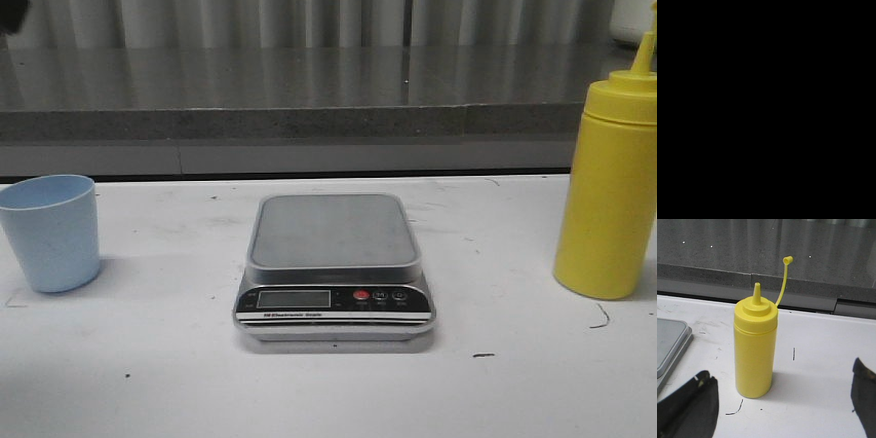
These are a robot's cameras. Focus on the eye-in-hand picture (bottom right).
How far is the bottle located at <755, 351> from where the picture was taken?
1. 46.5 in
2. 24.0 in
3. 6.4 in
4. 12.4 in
4.

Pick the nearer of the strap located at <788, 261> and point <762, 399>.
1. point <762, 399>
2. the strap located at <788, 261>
2.

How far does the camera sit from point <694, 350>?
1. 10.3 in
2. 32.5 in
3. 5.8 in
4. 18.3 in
4.

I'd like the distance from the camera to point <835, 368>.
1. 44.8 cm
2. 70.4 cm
1.

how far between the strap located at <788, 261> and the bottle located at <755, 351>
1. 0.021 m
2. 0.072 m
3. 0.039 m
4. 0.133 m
4.

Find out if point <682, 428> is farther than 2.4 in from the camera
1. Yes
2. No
1.

